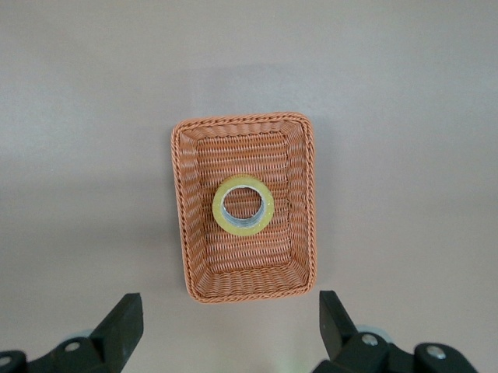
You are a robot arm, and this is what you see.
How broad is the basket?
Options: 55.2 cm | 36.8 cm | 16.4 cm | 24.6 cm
24.6 cm
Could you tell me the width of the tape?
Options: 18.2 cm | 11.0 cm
11.0 cm
